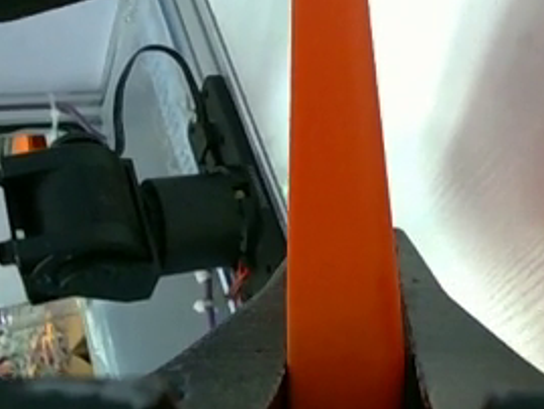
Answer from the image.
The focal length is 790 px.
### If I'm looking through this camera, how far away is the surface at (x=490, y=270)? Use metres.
0.318 m

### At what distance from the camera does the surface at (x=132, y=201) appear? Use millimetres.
481 mm

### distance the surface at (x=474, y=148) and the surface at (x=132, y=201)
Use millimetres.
233 mm

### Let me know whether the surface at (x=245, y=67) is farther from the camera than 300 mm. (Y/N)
Y

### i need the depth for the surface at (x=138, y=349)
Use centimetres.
82.8 cm

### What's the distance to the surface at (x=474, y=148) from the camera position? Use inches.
12.5 in

